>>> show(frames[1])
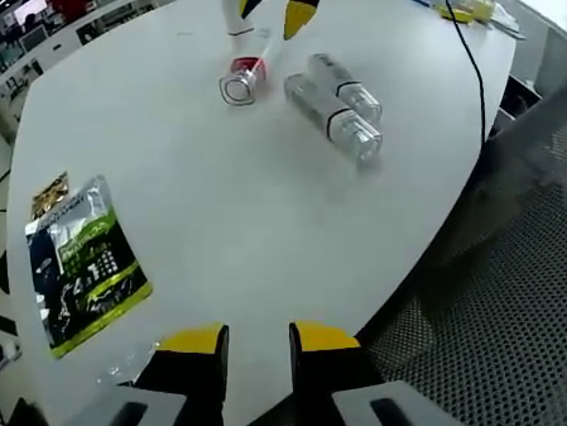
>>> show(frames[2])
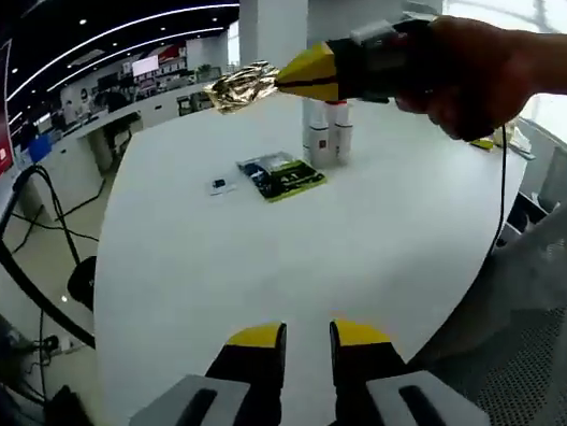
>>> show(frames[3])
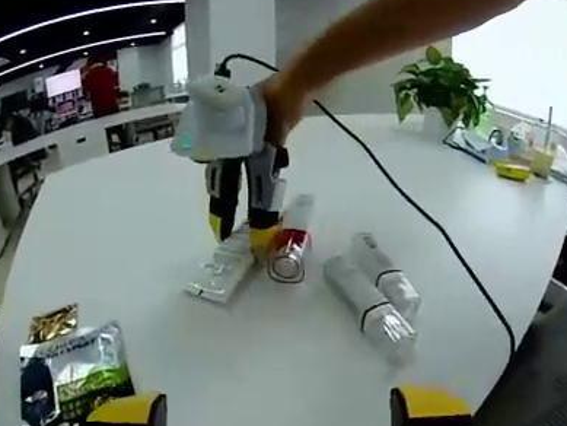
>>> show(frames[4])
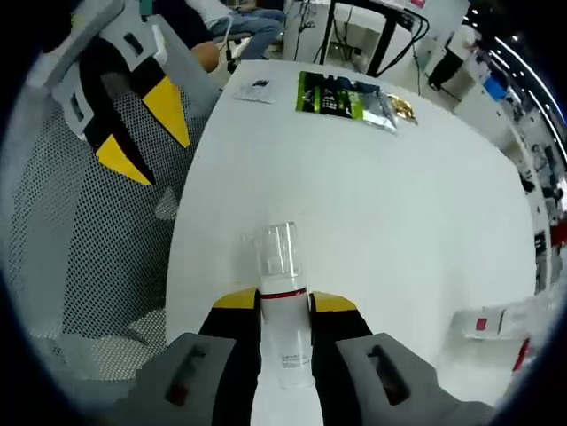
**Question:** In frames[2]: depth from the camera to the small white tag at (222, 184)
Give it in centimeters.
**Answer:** Somewhere near 39.7 centimeters.

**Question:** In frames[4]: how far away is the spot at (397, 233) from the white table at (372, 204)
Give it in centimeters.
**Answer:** The distance is about 4.3 centimeters.

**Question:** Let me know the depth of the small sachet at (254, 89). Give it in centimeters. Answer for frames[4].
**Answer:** Roughly 23.4 centimeters.

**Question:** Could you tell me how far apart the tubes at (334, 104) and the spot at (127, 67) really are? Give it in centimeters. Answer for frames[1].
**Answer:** It's about 42.4 centimeters.

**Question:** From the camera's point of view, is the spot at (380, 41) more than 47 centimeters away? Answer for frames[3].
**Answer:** no

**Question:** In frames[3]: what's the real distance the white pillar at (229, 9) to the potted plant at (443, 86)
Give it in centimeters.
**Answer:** Straight line: 226.9 centimeters.

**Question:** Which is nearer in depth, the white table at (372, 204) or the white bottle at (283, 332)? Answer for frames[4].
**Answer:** Closer: the white bottle

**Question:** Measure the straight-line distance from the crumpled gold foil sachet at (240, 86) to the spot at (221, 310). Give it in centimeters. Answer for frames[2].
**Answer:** Approximately 20.4 centimeters.

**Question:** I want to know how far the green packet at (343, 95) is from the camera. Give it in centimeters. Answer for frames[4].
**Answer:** Approximately 24.0 centimeters.

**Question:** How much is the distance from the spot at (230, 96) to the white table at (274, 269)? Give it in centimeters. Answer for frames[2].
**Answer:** Somewhere around 17.9 centimeters.

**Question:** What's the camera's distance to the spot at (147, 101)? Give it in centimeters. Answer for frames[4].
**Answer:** About 8.1 centimeters from the camera.

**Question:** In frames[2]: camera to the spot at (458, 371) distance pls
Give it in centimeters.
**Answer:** About 12.1 centimeters.

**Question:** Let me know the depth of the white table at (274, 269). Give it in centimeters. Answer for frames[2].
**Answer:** I'd say 24.6 centimeters.

